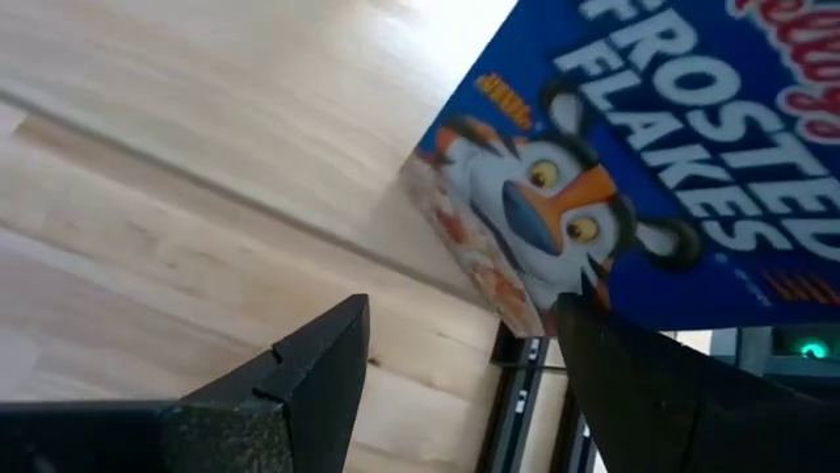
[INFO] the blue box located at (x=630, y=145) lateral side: right
